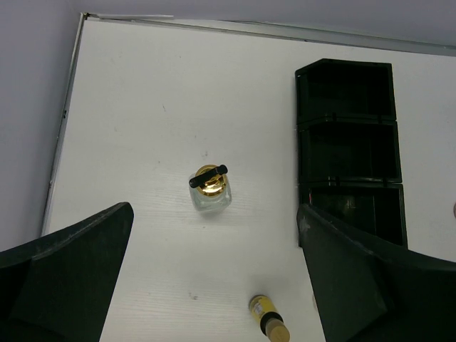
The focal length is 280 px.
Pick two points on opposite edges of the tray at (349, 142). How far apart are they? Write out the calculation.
True size ≈ 18.8 cm
Edges: (298, 158), (398, 149)
Size in the image = √((398 − 298)² + (158 − 149)²) = 100 px
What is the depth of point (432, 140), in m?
0.605
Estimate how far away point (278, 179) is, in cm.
56.8
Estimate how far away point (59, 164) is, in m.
0.549
